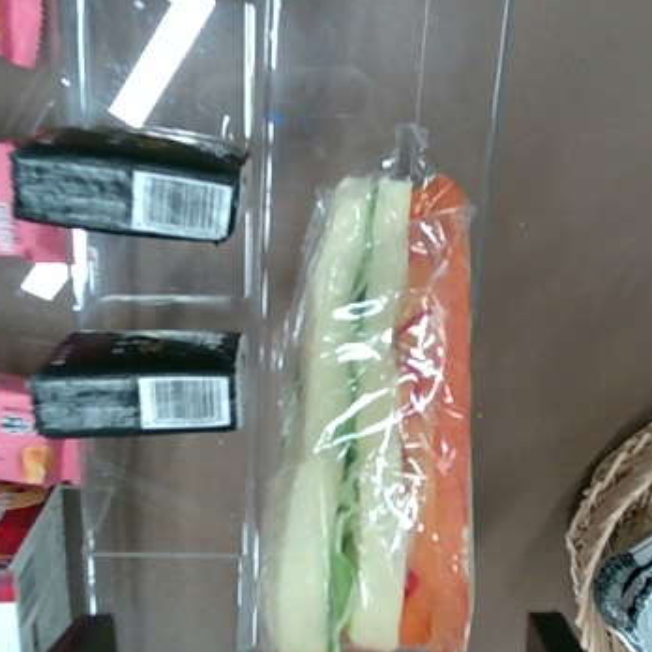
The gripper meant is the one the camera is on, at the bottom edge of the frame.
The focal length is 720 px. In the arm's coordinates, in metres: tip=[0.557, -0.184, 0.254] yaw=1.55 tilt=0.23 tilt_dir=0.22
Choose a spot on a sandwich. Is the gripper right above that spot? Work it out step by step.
Sandwich: pixel (375, 431)
Where the gripper would land: (328, 560)
Error right in the image ≈ 0.013 m
Error up in the image ≈ 0.022 m
Image right, in the arm's axes = (cos(yaw), sin(yaw)) = (cos(1.55), sin(1.55)) = (0.021, 1.000)
Image up, in the arm's axes = (-sin(yaw), cos(yaw)) = (-1.000, 0.021)
Move = error right × image right + error up × image up = 0.013 × (0.021, 1.000) + 0.022 × (-1.000, 0.021) = (-0.022, 0.013) m
Target = tip + move = (0.557, -0.184) + (-0.022, 0.013) = (0.535, -0.171) m
Length of the move = √((-0.022)² + 0.013²) = 0.026 m
Lined up (within 0.02 m)? 0.026 ≥ 0.02, so no
